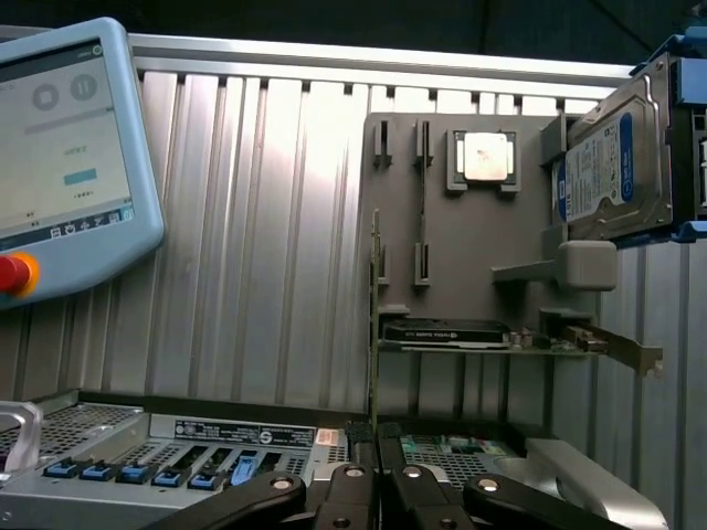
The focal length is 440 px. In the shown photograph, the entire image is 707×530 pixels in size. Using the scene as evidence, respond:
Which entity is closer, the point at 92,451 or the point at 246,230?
the point at 92,451

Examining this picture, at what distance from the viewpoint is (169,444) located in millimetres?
355

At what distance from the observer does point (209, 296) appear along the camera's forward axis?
1.291 ft

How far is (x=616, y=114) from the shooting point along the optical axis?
11.46 inches

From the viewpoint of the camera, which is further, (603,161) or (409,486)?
(603,161)

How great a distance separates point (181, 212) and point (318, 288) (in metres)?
0.14

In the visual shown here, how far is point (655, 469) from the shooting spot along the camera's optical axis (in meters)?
0.38

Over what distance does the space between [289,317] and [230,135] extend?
0.588 feet

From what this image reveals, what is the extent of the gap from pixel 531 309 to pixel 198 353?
0.982 feet

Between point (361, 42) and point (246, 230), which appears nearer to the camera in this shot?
point (246, 230)

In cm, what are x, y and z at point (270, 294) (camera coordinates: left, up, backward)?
(7.4, -2.2, -39.2)

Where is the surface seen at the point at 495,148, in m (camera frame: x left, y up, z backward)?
(-0.125, 0.107, -0.380)

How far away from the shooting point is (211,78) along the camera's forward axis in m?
0.41

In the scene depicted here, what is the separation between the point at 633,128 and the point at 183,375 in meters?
0.39

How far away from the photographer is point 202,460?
323 mm

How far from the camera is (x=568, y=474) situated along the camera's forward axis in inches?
10.27

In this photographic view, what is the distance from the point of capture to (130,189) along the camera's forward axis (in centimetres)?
36.1

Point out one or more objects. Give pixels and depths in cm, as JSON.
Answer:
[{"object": "control tablet", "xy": [67, 144], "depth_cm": 37.0}, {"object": "holder", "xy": [475, 250], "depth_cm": 38.7}, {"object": "flat card", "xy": [442, 331], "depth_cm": 31.1}, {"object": "square chip", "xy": [484, 159], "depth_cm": 38.0}]
